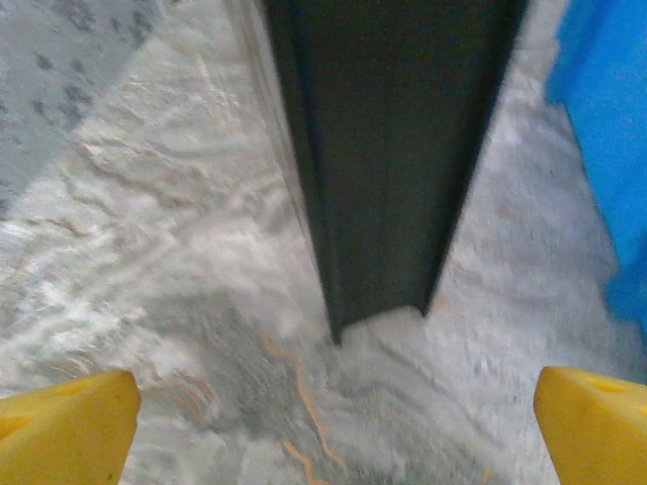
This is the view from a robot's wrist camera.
The range from the camera to the spot at pixel <210, 393> is 6.4 inches.
The 3D distance between the spot at pixel <210, 393> and the spot at pixel <23, 86> comes to 10.7 inches.
Measured point to point, the spot at pixel <505, 304> and the spot at pixel <58, 141> are 13.4 inches apart.
Depth-wise, of the spot at pixel <58, 141> and the spot at pixel <274, 372>, the nearer is the spot at pixel <274, 372>.
The spot at pixel <505, 304> has a depth from the camera of 6.8 inches.
In this image, the depth of the spot at pixel <23, 86> is roughly 11.1 inches.
The distance from the camera to the spot at pixel <5, 188> is 10.8 inches.
